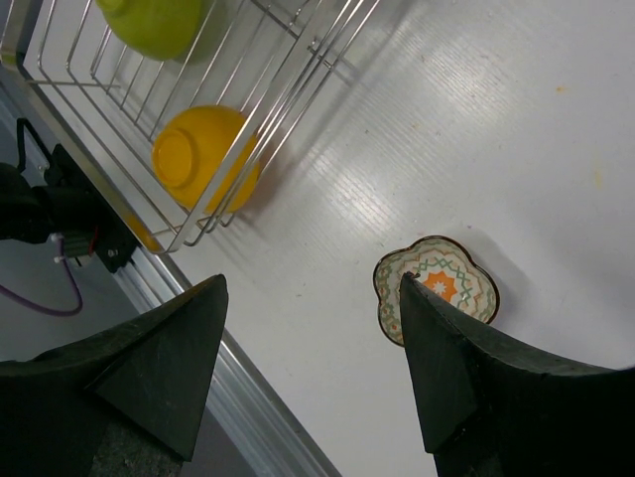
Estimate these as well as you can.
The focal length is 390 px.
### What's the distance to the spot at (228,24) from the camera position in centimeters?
40.4 centimetres.

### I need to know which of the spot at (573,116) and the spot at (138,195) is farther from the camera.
The spot at (138,195).

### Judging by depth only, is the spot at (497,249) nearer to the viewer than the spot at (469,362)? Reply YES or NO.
NO.

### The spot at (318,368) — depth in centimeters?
41.3 centimetres.

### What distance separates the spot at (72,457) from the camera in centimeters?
6.5 centimetres.

